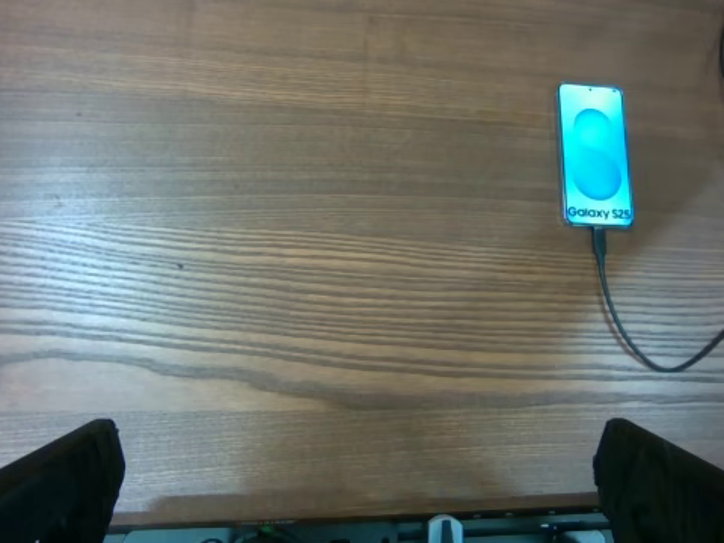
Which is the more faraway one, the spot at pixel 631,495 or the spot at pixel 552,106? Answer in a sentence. Between the spot at pixel 631,495 and the spot at pixel 552,106, the greater distance from the camera belongs to the spot at pixel 552,106.
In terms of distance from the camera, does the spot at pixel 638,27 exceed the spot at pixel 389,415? yes
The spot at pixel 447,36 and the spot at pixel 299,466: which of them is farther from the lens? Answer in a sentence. Comparing the spot at pixel 447,36 with the spot at pixel 299,466, the object at greater depth is the spot at pixel 447,36.
